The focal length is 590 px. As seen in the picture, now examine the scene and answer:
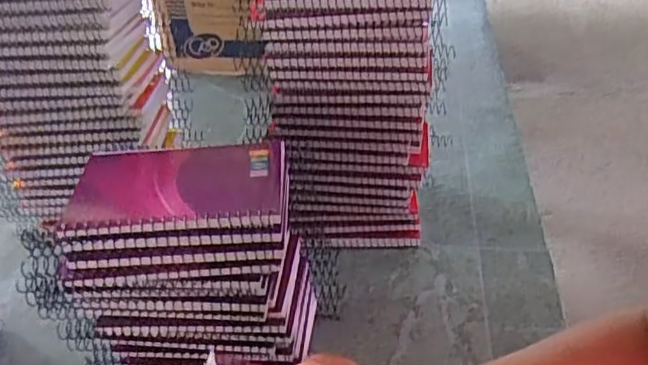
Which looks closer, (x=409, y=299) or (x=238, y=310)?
(x=238, y=310)

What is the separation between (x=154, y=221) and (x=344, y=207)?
247mm

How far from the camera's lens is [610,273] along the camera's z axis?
1.75 meters

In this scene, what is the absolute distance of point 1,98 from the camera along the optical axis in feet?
1.63

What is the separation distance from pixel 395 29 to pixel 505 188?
262 mm

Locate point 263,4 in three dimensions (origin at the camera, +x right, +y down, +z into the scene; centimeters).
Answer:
(-4.8, -13.9, 46.5)

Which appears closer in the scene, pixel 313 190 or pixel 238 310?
pixel 238 310

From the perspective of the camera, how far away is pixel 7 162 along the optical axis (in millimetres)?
538

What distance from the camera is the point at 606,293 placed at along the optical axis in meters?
1.68

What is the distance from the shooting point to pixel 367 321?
0.50 meters

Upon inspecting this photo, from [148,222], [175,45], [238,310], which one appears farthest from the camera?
[175,45]

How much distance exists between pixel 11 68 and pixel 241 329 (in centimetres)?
29.4

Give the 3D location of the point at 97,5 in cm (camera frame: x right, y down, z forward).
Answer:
(-17.1, -13.4, 44.9)

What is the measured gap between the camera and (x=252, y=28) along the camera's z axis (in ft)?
1.53

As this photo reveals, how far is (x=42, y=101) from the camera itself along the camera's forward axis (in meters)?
0.49

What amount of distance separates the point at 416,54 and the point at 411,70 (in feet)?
0.04

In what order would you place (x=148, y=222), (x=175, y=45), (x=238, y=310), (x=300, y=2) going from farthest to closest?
(x=175, y=45) > (x=300, y=2) > (x=238, y=310) > (x=148, y=222)

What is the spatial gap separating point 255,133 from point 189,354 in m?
0.20

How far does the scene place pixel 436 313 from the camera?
501 millimetres

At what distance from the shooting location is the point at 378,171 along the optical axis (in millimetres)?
533

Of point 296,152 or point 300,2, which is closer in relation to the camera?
point 300,2

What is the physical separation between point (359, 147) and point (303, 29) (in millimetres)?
117

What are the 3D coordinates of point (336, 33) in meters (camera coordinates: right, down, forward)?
(0.010, -0.117, 0.464)
